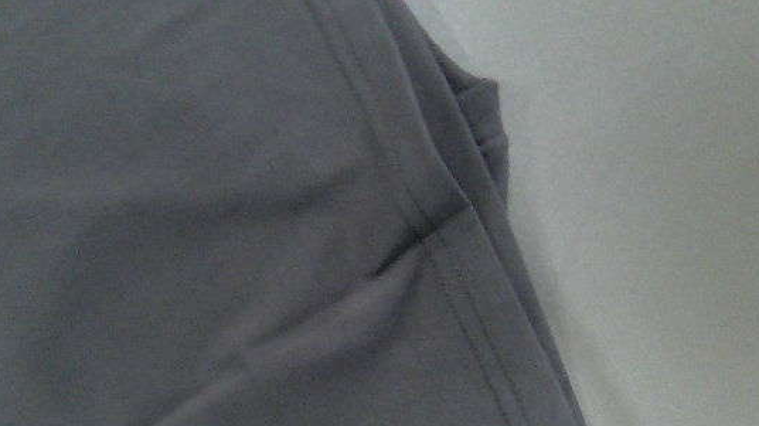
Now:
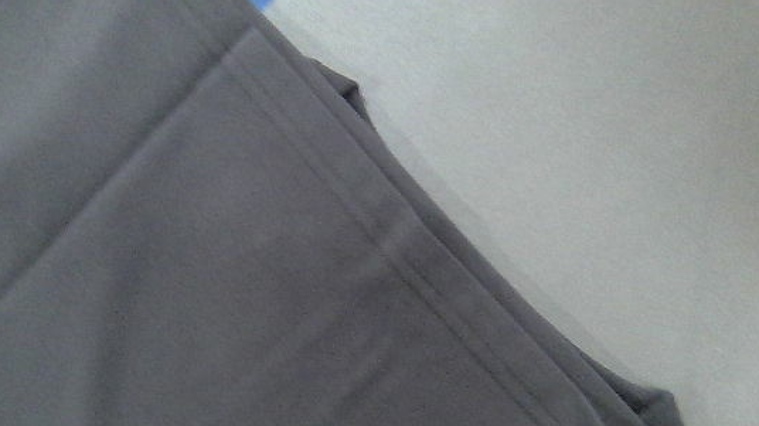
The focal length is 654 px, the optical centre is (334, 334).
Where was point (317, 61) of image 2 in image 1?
out of view
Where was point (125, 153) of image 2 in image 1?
out of view
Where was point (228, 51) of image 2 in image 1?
out of view
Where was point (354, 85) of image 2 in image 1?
out of view
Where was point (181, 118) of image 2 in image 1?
out of view
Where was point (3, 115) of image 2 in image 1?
out of view
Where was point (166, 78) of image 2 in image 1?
out of view
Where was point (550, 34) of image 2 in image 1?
out of view
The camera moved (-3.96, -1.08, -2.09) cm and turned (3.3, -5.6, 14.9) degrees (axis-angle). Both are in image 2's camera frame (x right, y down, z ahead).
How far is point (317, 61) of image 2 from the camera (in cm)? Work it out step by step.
Match in image 1: out of view, so can't triangulate
Estimated depth ~ 26.2 cm
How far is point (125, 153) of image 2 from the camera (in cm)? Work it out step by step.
Match in image 1: out of view, so can't triangulate
Estimated depth ~ 28.1 cm
